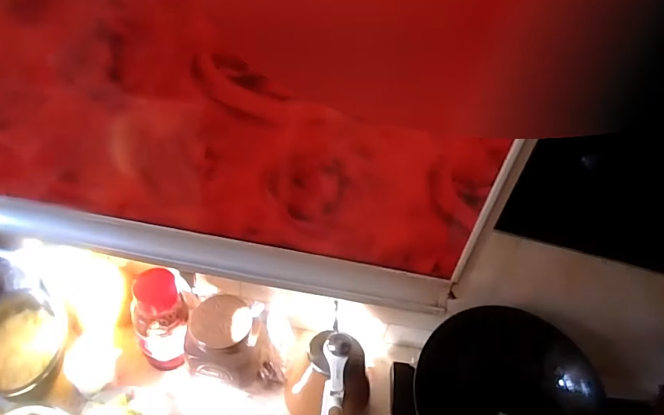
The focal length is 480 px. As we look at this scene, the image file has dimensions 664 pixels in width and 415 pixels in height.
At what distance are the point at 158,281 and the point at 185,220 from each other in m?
0.47

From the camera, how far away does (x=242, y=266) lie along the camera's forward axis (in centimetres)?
33.9

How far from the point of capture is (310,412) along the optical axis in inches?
28.17

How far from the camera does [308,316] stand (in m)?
0.91

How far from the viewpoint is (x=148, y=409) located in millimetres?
717

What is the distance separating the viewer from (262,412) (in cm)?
75.1

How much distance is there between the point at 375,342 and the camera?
0.85 m

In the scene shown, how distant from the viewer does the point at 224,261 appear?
1.100ft

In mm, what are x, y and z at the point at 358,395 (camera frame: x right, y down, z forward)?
(32, 285, 703)

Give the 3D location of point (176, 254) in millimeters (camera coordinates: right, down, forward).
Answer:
(-113, 28, 333)

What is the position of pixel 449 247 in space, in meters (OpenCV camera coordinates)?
(0.072, 0.025, 0.290)

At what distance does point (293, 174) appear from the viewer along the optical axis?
27.3cm

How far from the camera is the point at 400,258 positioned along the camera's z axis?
0.989 feet
